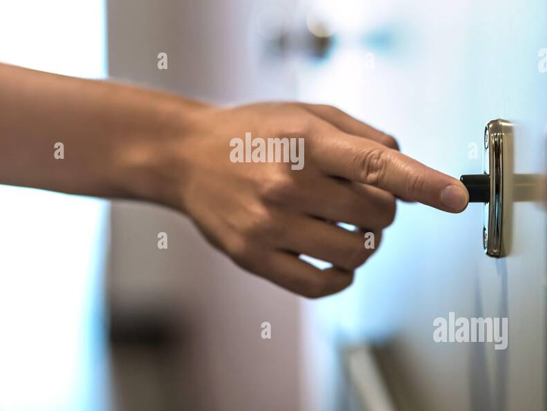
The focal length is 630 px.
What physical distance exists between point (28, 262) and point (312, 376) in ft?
1.45

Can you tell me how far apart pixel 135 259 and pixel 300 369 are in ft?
1.06

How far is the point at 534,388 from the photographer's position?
36 cm

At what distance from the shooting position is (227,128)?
1.23 feet

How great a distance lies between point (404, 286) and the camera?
1.76 feet

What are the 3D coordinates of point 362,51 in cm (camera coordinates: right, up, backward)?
(8, 15, -59)

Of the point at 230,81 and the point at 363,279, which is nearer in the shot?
the point at 363,279

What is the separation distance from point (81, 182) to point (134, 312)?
2.27 ft

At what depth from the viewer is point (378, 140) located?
343mm

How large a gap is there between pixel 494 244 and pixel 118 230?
80 centimetres

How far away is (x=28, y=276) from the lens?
2.95 ft

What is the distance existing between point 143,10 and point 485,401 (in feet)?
2.35

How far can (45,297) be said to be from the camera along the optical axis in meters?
0.93

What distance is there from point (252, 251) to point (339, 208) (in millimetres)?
59

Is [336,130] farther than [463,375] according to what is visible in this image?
No

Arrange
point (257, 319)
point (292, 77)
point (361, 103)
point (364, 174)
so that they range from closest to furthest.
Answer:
point (364, 174), point (361, 103), point (292, 77), point (257, 319)

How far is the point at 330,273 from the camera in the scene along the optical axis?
376 millimetres

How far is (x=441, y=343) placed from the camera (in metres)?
0.46

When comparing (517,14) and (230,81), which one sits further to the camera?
(230,81)

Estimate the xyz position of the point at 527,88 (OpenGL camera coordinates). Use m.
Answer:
(0.14, 0.06, -0.35)

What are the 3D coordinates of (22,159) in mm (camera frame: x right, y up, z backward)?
(-162, 30, -401)

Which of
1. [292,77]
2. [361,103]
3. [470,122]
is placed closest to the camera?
[470,122]

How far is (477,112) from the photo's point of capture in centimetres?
38
